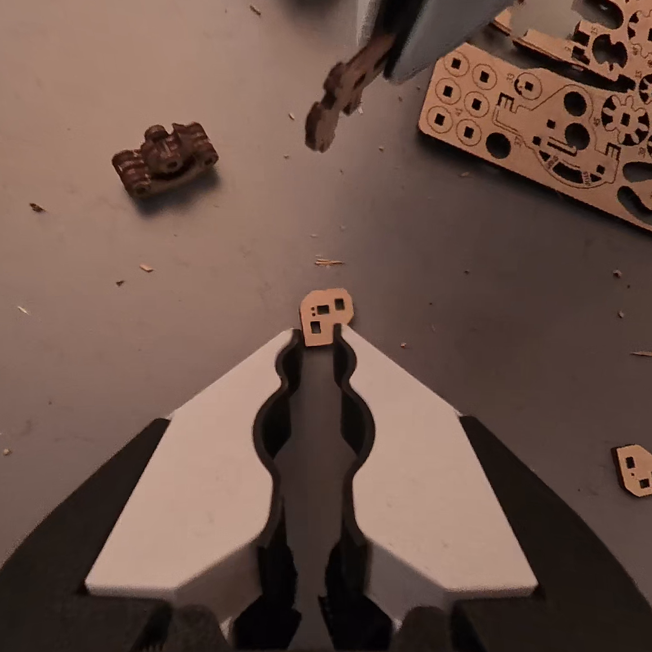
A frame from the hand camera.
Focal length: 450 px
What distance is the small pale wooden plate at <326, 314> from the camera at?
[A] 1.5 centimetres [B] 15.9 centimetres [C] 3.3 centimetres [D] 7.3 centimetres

[B]

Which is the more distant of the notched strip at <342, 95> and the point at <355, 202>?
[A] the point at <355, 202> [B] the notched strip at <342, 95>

[A]

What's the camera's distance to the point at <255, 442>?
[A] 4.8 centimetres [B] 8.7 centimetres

[B]

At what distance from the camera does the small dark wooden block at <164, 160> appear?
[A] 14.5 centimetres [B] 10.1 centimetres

[A]

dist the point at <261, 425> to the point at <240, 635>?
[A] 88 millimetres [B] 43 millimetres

[A]

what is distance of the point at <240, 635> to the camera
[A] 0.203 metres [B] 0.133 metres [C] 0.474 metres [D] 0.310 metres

[B]

